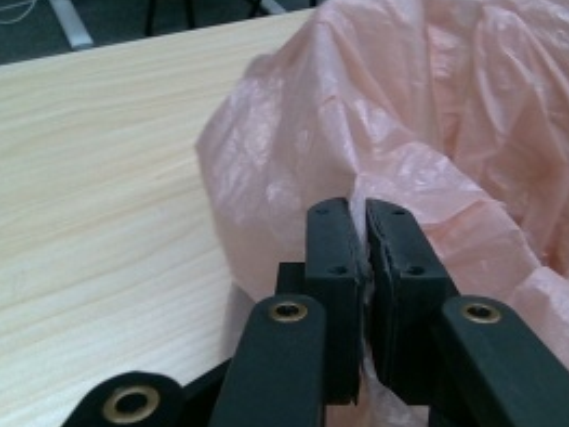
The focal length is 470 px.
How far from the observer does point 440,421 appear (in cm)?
7.0

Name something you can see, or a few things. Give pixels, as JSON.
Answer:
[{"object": "bag", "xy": [550, 161]}]

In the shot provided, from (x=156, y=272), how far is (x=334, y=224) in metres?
0.182

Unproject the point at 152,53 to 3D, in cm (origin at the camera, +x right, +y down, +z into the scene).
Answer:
(-11.3, -13.9, 41.4)

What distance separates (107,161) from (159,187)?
43 millimetres

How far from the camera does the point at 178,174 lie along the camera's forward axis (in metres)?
0.310

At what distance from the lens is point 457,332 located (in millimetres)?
64

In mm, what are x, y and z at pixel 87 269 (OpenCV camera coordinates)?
(-103, 30, 254)

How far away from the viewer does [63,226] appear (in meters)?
0.273

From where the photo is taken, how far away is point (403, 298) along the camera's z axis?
0.245ft

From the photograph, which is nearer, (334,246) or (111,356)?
(334,246)

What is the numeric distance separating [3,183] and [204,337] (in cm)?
16.6

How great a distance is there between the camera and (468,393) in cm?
5.8

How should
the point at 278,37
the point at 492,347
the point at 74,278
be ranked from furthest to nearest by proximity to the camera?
the point at 278,37, the point at 74,278, the point at 492,347

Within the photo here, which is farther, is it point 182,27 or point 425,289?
point 182,27

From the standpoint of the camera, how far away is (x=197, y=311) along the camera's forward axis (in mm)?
240

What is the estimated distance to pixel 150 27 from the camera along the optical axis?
168.2 centimetres

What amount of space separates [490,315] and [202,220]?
229mm
